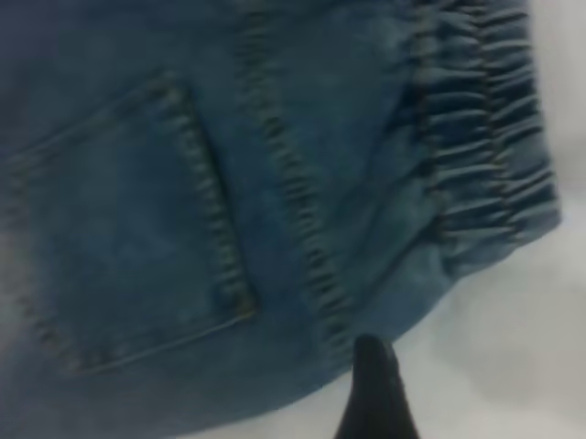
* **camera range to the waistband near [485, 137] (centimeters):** 22
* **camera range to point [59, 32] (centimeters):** 29
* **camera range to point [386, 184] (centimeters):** 23
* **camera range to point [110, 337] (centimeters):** 29
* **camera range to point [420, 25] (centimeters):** 22
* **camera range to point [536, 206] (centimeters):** 21
